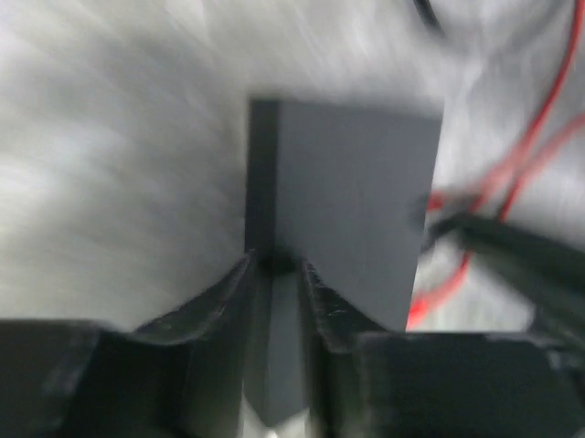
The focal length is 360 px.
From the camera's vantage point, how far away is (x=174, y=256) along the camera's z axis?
5.84 inches

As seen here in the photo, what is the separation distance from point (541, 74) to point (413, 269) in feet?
0.658

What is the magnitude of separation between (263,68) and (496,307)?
0.333 metres

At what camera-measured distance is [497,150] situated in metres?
0.270

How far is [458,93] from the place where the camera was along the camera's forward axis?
0.732 ft

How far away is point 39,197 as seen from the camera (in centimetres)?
11.6

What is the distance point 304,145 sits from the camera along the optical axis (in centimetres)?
14.7

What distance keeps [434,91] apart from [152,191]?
0.557ft

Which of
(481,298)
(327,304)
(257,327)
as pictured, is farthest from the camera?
(481,298)

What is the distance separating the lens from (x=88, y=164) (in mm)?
121

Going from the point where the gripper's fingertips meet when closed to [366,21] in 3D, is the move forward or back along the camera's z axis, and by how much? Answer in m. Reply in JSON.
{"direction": "forward", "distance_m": 0.020}

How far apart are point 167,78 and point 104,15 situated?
0.025 m

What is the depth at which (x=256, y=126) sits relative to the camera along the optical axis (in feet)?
0.475

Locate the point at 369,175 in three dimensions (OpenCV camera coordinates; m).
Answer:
(0.038, -0.022, 0.172)

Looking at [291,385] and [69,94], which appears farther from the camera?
[291,385]

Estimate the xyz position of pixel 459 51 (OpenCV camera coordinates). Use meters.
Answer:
(0.101, -0.102, 0.213)

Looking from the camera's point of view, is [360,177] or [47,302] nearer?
[47,302]

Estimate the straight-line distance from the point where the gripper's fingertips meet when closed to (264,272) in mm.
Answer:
7

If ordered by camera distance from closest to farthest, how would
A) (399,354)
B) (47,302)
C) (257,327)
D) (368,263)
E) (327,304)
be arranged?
(399,354), (327,304), (47,302), (257,327), (368,263)

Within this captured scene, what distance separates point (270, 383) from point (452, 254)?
0.610 feet

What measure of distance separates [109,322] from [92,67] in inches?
3.71

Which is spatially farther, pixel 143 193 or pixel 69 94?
pixel 143 193

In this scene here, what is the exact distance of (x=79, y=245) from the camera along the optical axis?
127mm

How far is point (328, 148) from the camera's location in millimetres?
155

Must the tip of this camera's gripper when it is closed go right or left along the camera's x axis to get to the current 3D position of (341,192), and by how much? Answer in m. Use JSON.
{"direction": "right", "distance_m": 0.029}

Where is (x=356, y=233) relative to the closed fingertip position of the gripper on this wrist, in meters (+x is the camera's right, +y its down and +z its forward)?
(0.038, -0.012, 0.024)

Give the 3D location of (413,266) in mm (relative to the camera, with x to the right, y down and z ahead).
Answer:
(71, 26, 206)
